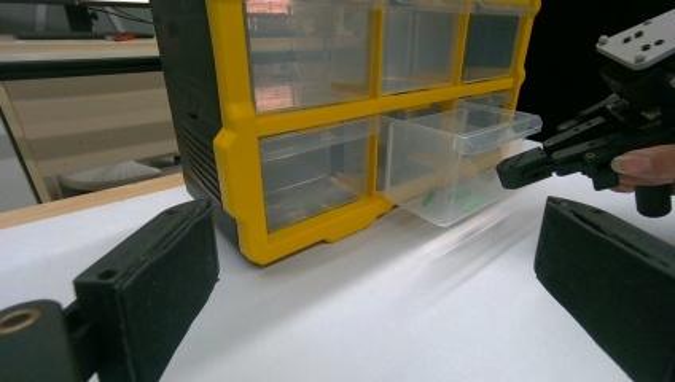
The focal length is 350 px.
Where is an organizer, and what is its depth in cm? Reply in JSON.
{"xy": [311, 80], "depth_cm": 25.6}
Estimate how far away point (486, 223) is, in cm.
34.4
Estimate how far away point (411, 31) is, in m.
0.306
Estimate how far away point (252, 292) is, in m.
0.253
